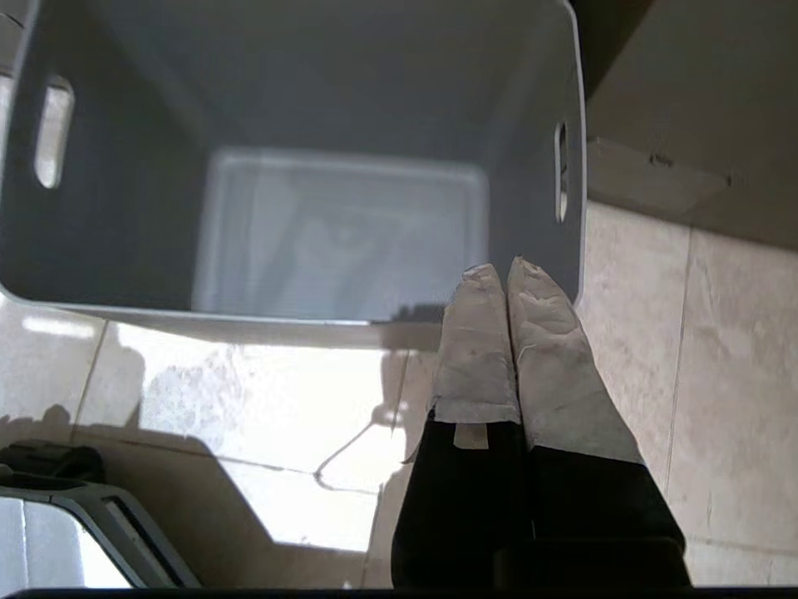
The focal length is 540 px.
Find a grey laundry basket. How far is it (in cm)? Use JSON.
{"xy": [322, 155], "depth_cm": 64.3}
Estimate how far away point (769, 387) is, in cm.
68.2
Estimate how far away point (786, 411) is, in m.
0.680
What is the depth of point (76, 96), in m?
0.392
